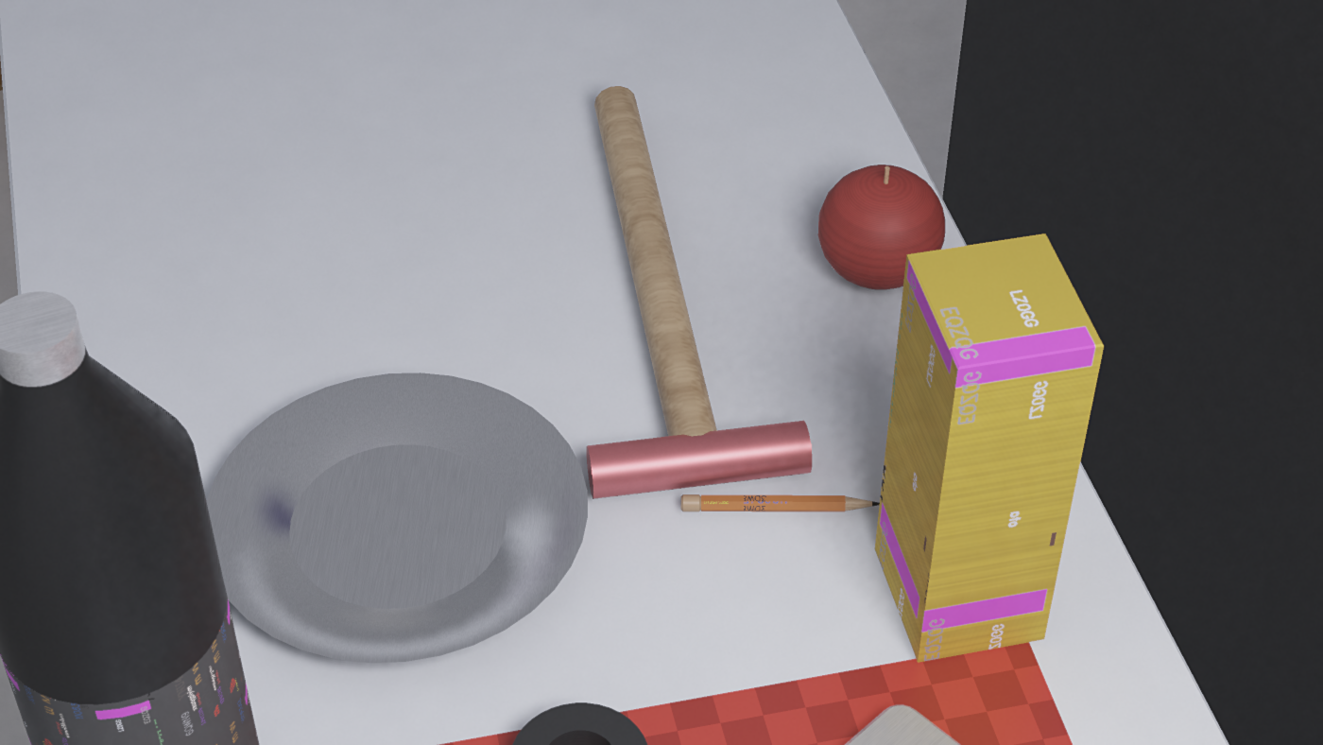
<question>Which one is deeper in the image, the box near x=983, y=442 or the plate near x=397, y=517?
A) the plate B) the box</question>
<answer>A)</answer>
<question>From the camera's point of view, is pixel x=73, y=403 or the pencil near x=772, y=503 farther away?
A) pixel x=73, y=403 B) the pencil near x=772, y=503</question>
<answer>B)</answer>
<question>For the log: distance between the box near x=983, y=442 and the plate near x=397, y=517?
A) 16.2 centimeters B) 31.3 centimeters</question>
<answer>B)</answer>
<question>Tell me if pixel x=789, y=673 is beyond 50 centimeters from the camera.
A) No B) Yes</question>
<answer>B)</answer>
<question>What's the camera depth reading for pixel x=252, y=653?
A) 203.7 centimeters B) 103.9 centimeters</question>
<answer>B)</answer>
